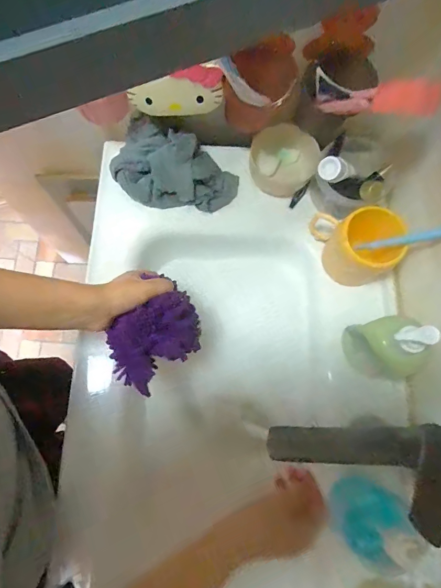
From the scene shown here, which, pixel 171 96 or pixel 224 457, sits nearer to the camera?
pixel 171 96

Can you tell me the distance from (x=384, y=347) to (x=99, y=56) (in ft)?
1.430

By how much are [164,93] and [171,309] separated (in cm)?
28.4

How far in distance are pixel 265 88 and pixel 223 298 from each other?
319 millimetres

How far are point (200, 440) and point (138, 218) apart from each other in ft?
1.226

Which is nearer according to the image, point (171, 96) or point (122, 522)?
point (171, 96)

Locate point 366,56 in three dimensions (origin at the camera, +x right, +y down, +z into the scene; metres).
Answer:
(0.195, -0.318, 0.505)

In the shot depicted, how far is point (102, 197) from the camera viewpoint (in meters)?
0.585

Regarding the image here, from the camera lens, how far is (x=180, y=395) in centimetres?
62.4

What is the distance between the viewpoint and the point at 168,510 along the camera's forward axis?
1.900ft

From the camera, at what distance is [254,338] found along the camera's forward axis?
0.627 m

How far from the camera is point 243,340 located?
629 millimetres

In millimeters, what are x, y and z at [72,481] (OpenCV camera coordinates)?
(-229, 289, 575)

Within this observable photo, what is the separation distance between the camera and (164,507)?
0.581 meters

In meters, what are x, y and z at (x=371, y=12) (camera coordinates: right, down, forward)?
(0.180, -0.338, 0.452)

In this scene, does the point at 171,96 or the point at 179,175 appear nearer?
the point at 171,96

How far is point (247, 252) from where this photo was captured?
0.623m

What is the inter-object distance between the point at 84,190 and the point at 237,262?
496 millimetres

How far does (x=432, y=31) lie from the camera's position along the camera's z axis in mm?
475

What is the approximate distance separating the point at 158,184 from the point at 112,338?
0.859 feet

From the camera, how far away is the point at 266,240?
61.7cm
